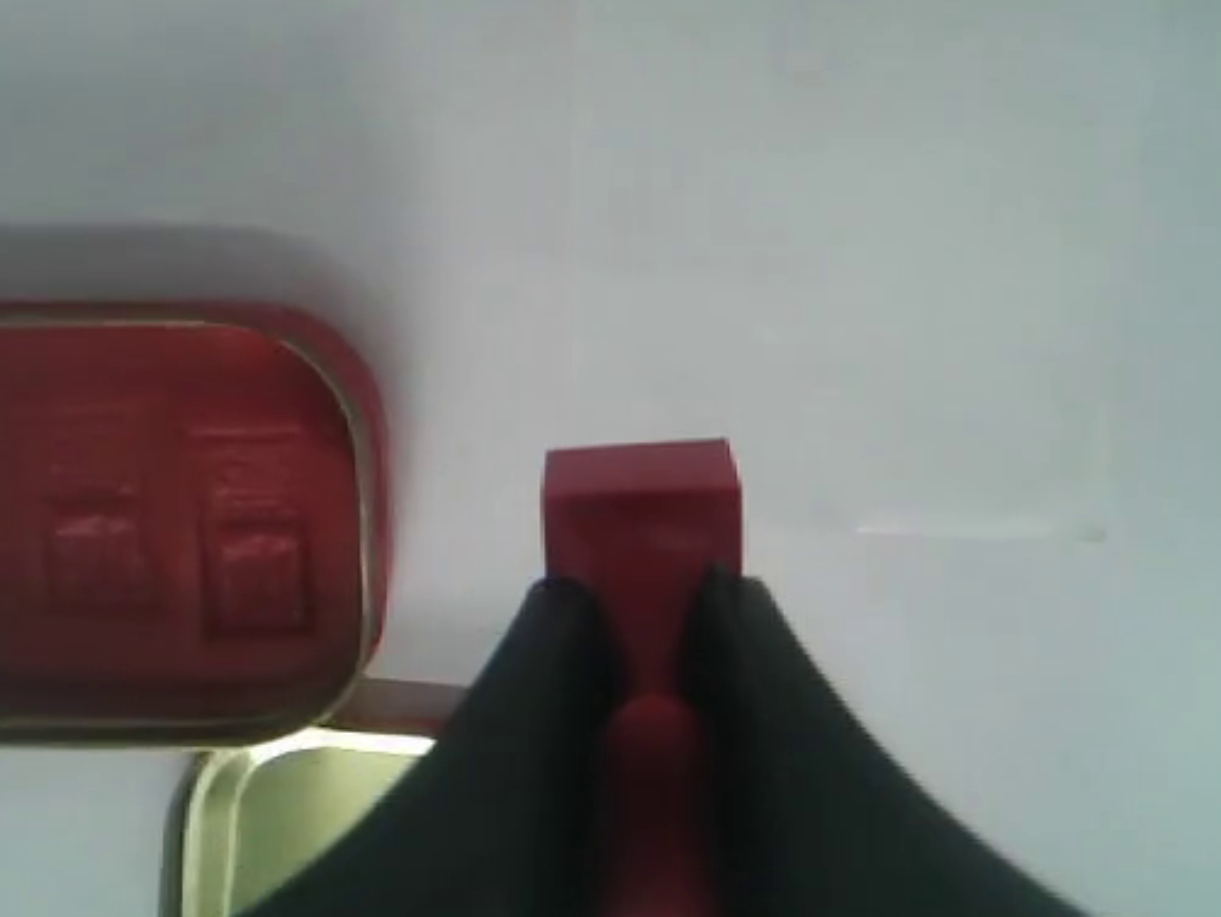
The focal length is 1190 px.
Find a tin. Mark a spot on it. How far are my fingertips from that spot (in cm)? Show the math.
Where the fingertips would meet: at (644, 666), depth ~ 12.0 cm
Tin: at (122, 504), depth ~ 22.6 cm
Forward = object depth - fingertip depth = 22.6 - 12.0 = 10.6 cm
Right of the fingertips ~ -9.6 cm
Down from the fingertips ~ -0.2 cm
Total distance = sqrt(forward**2 + right**2 + down**2) = sqrt(10.6**2 + (-9.6)**2 + (-0.2)**2) = 14.3 cm
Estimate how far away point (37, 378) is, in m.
0.221
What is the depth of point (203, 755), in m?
0.243
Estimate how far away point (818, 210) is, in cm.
22.3
